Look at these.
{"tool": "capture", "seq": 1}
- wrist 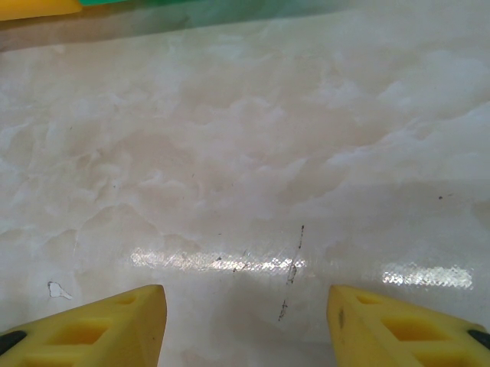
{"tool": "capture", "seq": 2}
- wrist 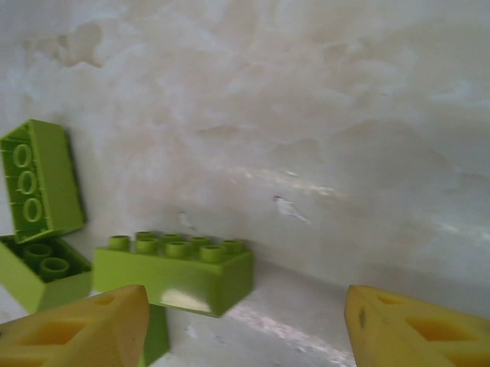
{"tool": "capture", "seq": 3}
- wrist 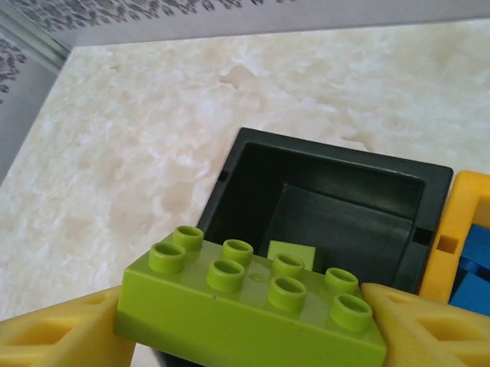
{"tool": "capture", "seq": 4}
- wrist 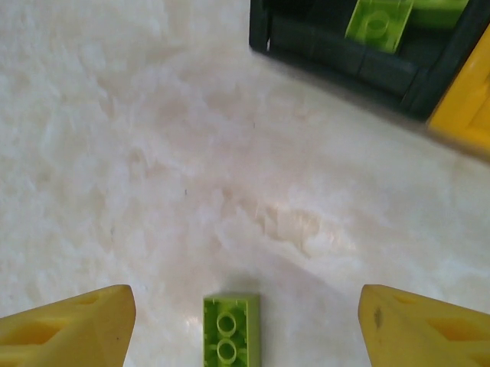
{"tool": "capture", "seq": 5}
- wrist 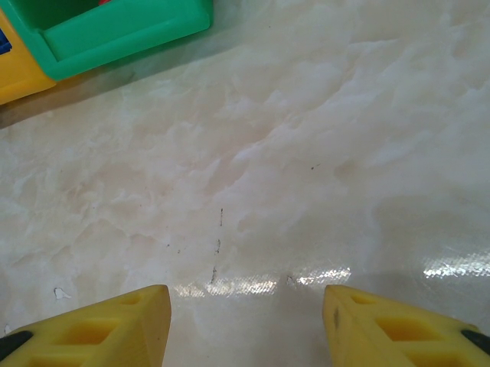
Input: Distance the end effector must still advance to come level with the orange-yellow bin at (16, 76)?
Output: 15.4 cm
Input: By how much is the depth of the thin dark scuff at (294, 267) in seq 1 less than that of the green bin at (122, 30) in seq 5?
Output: 5.4 cm
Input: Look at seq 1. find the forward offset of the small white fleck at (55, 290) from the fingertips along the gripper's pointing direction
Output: 4.4 cm
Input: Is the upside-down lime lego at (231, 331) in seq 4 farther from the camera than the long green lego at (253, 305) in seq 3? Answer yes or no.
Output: yes
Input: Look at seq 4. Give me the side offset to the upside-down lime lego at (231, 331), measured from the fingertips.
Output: left: 0.9 cm
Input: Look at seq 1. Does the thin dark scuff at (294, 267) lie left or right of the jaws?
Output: right
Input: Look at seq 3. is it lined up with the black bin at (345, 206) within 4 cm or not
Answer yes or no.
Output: no
